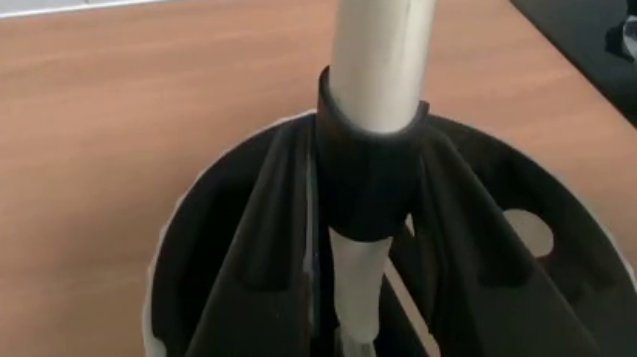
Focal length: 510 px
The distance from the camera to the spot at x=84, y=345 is 32 centimeters.
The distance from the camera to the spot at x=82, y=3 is 59 centimeters.
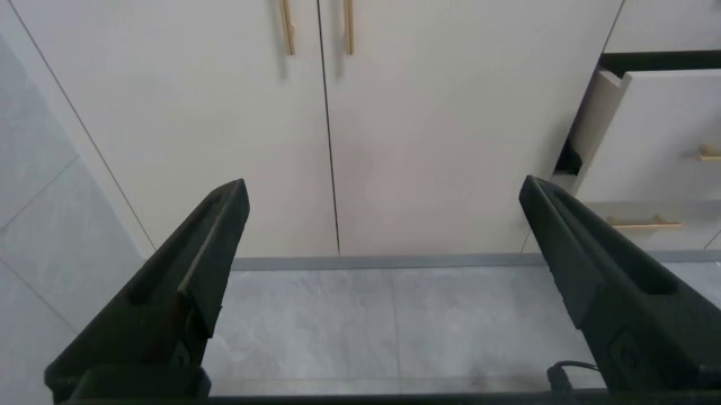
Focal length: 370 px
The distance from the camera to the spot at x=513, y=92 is 59 centimeters.
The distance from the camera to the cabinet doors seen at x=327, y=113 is 61 centimeters.
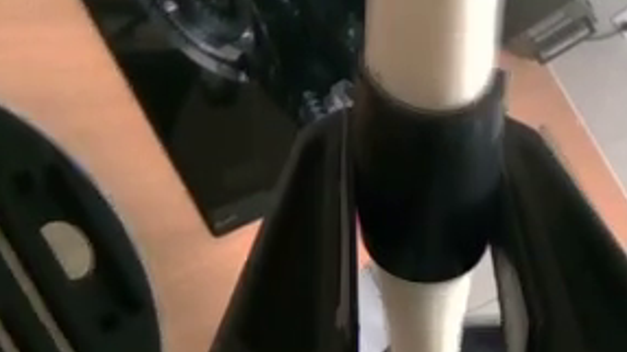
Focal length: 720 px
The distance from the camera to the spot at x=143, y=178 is 54 centimeters.
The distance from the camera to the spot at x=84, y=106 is 53 centimeters.
